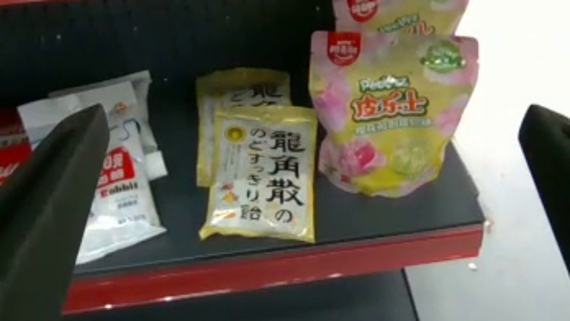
Operator: Tell me the distance between the camera and the snack bags seen at x=257, y=176. (Unit: inches) Just the number.
Robot: 25.5
Operator: How far back from the lens is the spot at pixel x=123, y=71? (Unit: inches) Just the number.
Robot: 29.7
Operator: Is the spot at pixel x=362, y=230 at less than 10 in from the camera? Answer yes or no.
Robot: No.
Operator: distance between the snack bags seen at x=257, y=176 and the spot at pixel x=362, y=230? (Unit: inches) Just the number.
Robot: 5.4
Operator: Is the gap between the camera and the spot at pixel x=410, y=280 smaller than 90 in? Answer yes or no.
Robot: Yes.
Operator: how far the spot at pixel x=410, y=280 from the spot at pixel x=400, y=22
(Unit: inches) Just the number.
Robot: 25.6
